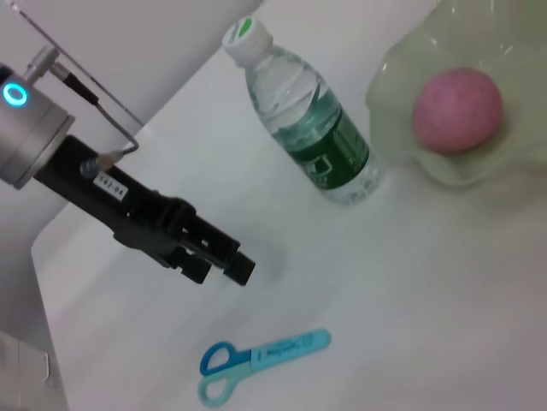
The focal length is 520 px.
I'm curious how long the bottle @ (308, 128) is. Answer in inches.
7.0 inches end to end.
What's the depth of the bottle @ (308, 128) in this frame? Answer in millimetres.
The depth is 390 millimetres.
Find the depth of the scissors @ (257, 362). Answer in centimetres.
About 40.1 centimetres from the camera.
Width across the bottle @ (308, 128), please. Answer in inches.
2.3 inches
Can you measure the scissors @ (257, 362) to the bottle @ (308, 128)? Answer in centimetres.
Roughly 18.3 centimetres in a straight line.
